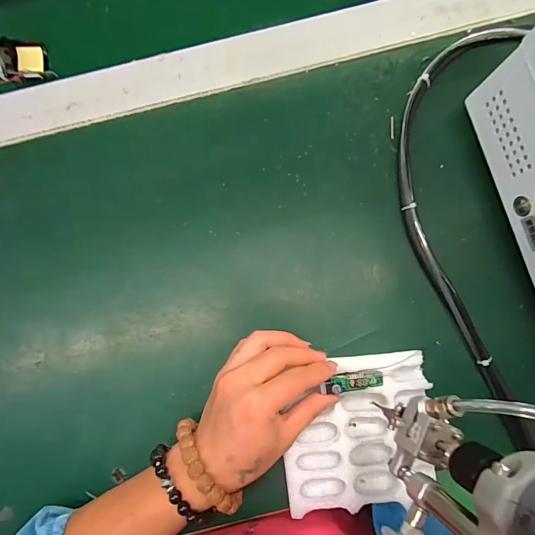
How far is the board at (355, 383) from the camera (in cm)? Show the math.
Edges: (319, 388), (383, 375)
Actual size ≈ 5.5 cm
Size in pixels = √((383 − 319)² + (388 − 375)²) = 65 px
Focal length ≈ 350 px
Depth = focal length × actual size / size in pixels = 350 × 5.5 / 65 = 29.6 cm
